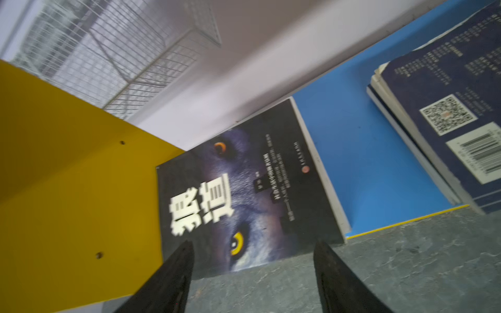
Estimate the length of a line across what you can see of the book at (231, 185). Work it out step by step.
True size ≈ 15.0 cm
Edge pixels: (211, 138), (266, 263)
Apparent size = √((266 − 211)² + (263 − 138)²) = 137 px
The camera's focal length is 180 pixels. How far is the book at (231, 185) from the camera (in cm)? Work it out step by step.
Distance = focal length × true size ÷ apparent size = 180 × 15.0 ÷ 137 = 19.7 cm
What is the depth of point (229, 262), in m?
0.183
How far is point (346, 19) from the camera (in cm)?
37.5
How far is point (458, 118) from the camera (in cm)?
13.7
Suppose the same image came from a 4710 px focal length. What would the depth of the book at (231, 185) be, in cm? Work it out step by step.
Distance = focal length × true size ÷ apparent size = 4710 × 15.0 ÷ 137 = 515.7 cm
